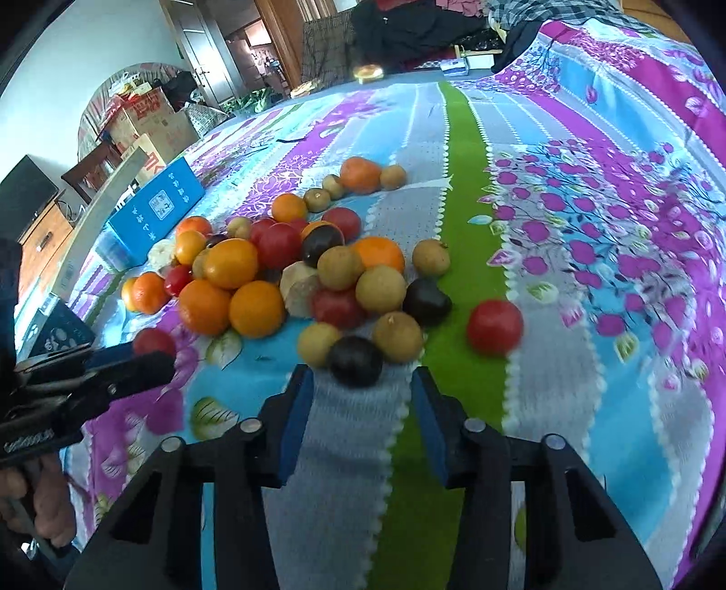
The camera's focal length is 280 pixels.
Figure out whether the lone red tomato located at x=495, y=327 or point x=184, y=102 is nearer the camera.
The lone red tomato located at x=495, y=327
Figure out whether the dark plum located at x=355, y=361 or point x=356, y=98 is nearer the camera.
The dark plum located at x=355, y=361
Figure out whether point x=558, y=112 or point x=424, y=322 is nearer the camera.
Point x=424, y=322
Figure out whether point x=204, y=417 or point x=208, y=512 is nearer the camera.
Point x=208, y=512
